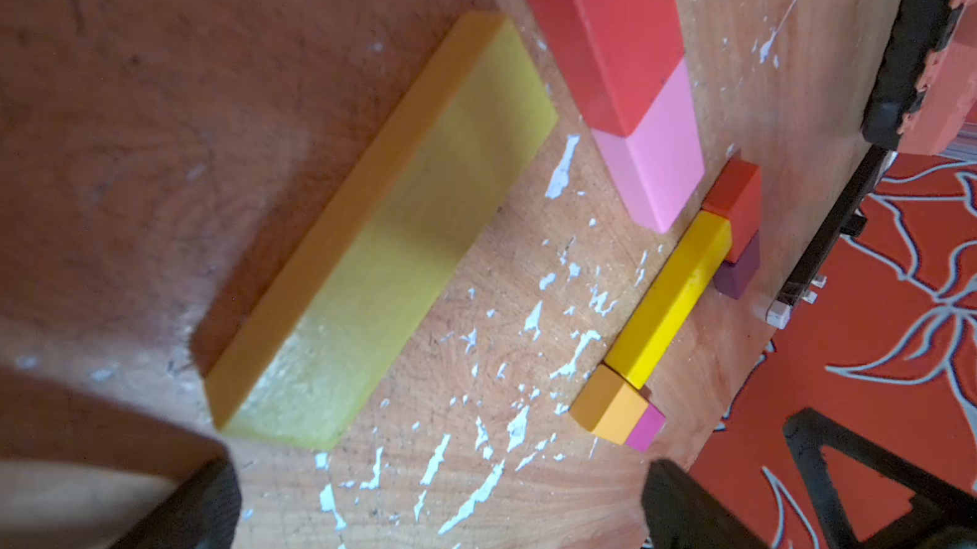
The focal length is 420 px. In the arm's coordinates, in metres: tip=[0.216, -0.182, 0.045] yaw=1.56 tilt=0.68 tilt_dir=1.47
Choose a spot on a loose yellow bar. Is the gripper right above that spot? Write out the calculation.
Loose yellow bar: at (384, 232)
Going straight down, the gripper lands at: (371, 396)
Error right in the picture: about 0.000 m
Error up in the picture: about 0.053 m
Picture right, in the arm's axes = (cos(yaw), sin(yaw)) = (cos(1.56), sin(1.56)) = (0.011, 1.000)
Picture up, in the arm's axes = (-sin(yaw), cos(yaw)) = (-1.000, 0.011)
Move = error right * picture right + error up * picture up = 0.000 * (0.011, 1.000) + 0.053 * (-1.000, 0.011) = (-0.053, 0.001) m
New position = tip + move = (0.216, -0.182) + (-0.053, 0.001) = (0.163, -0.181) m
Distance to move = sqrt((-0.053)^2 + 0.001^2) = 0.053 m
Lined up (within 0.02 m)? 0.053 >= 0.02, so no
